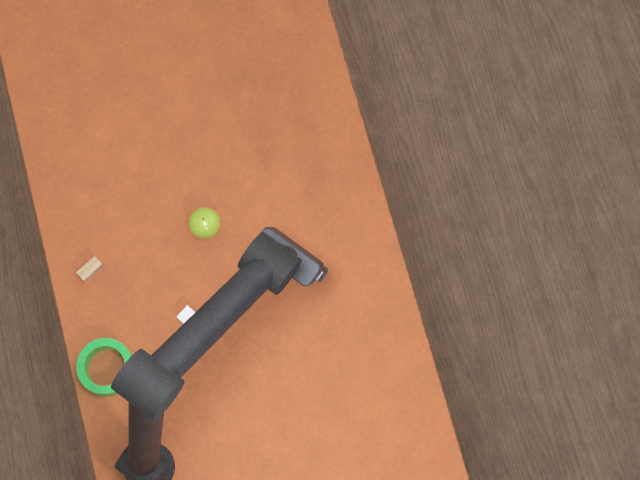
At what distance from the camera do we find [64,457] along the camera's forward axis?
301.0 centimetres

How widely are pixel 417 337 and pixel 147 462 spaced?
597 millimetres

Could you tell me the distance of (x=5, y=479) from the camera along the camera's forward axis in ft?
9.826

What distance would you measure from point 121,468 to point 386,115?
4.648 feet

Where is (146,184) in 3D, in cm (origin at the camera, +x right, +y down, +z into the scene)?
(-34.7, -11.1, 240.9)

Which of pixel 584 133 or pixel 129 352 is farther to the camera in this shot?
pixel 584 133

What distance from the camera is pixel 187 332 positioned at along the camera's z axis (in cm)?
177.2

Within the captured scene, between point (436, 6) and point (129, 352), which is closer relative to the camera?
point (129, 352)

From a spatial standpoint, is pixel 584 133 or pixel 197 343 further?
pixel 584 133

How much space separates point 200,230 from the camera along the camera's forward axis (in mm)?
2337

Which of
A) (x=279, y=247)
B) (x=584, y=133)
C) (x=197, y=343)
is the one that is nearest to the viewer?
(x=197, y=343)

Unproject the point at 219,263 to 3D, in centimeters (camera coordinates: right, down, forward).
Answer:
(-19.8, 4.6, 237.4)

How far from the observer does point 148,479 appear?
214.0cm

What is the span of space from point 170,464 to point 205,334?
19.35 inches

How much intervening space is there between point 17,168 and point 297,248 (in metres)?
1.355

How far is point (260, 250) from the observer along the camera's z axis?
190.8 centimetres

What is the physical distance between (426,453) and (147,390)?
2.546 ft

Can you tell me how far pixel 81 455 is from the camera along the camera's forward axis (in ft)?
9.882

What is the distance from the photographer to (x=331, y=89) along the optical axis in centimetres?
246.3

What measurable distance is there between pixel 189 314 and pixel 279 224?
256 mm

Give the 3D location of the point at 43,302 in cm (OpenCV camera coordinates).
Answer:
(-71.3, 16.1, 310.1)

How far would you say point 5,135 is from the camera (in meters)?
3.205

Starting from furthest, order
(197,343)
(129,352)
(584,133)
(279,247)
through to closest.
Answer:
(584,133)
(129,352)
(279,247)
(197,343)
